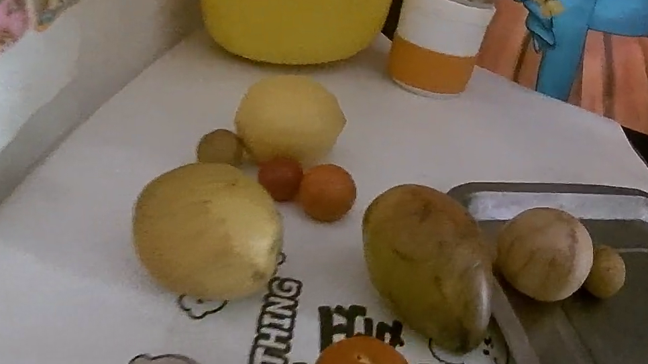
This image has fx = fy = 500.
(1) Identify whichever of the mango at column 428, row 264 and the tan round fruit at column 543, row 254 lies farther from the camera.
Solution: The tan round fruit.
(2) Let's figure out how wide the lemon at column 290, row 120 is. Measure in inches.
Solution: 2.5 inches.
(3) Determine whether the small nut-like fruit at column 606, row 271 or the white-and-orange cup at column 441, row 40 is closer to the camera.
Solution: The small nut-like fruit.
